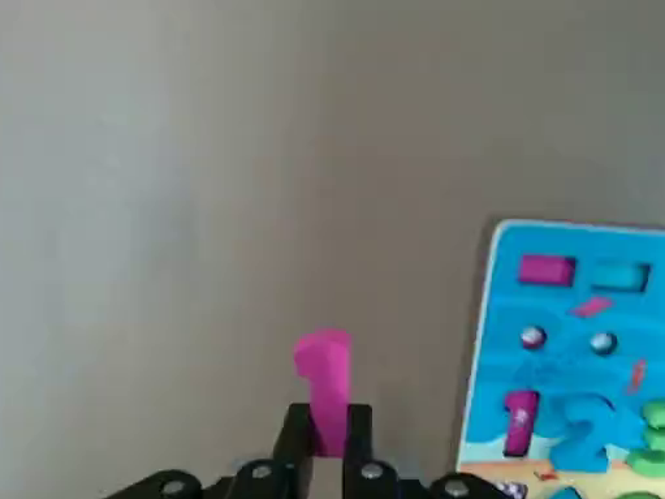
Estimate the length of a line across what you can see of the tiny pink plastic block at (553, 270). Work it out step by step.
True size ≈ 2.3 cm
Endpoints: (521, 267), (574, 272)
Apparent size = √((574 − 521)² + (272 − 267)²) = 53 px
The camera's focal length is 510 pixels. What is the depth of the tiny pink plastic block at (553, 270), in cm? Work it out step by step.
Depth = focal length × true size / apparent size = 510 × 2.3 / 53 = 22.1 cm
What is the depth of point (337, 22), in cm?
20.1
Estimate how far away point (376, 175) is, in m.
0.217
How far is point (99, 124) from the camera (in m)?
0.216
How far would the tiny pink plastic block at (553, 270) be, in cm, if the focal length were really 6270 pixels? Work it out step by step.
Depth = focal length × true size / apparent size = 6270 × 2.3 / 53 = 272.1 cm
